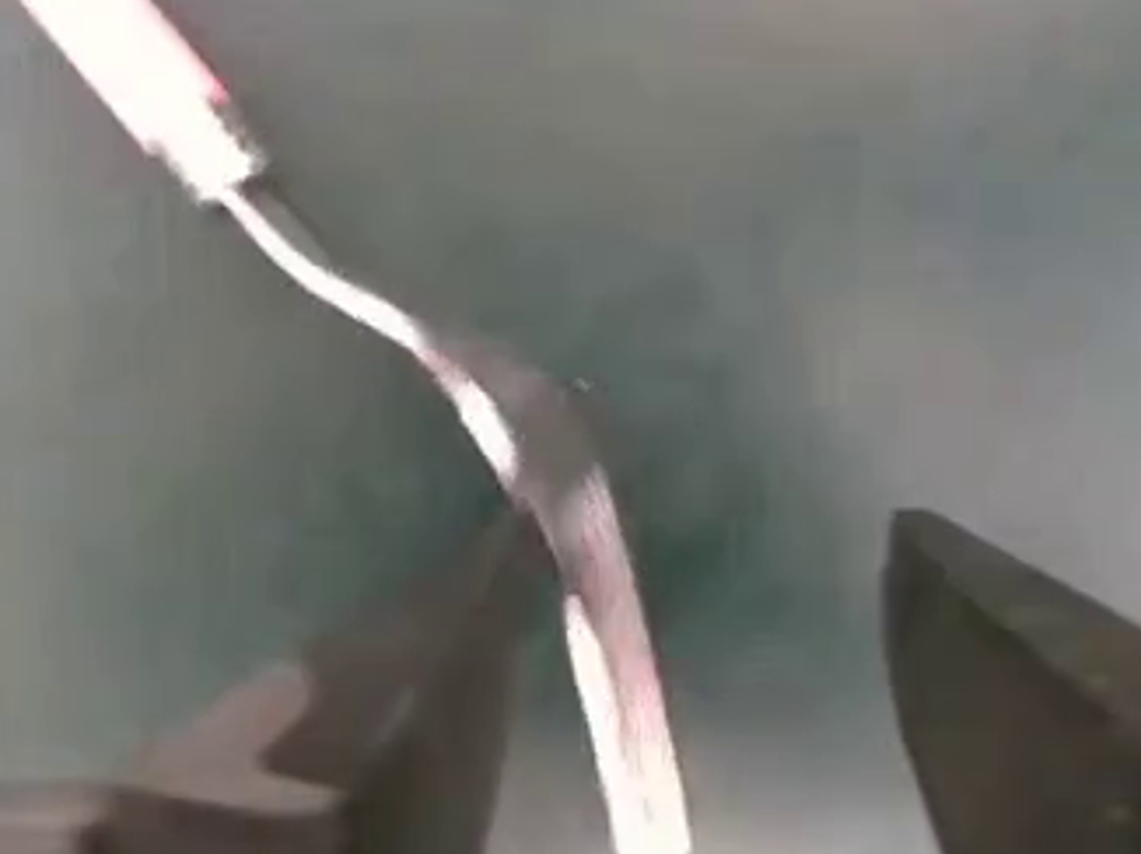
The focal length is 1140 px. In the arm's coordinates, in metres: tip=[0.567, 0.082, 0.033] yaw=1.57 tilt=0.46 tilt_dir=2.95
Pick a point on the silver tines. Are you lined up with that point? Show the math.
Silver tines: at (589, 547)
Where the gripper would land: (670, 552)
Offset right in the picture ≈ -0.009 m
Offset up in the picture ≈ 0.000 m
Picture right, in the arm's axes = (cos(yaw), sin(yaw)) = (cos(1.57), sin(1.57)) = (0.001, 1.000)
Picture up, in the arm's axes = (-sin(yaw), cos(yaw)) = (-1.000, 0.001)
Move = offset right × picture right + offset up × picture up = -0.009 × (0.001, 1.000) + 0.000 × (-1.000, 0.001) = (0.000, -0.009) m
New position = tip + move = (0.567, 0.082) + (0.000, -0.009) = (0.567, 0.073) m
Length of the move = √(0.000² + (-0.009)²) = 0.009 m
Lined up (within 0.02 m)? 0.009 < 0.02, so yes
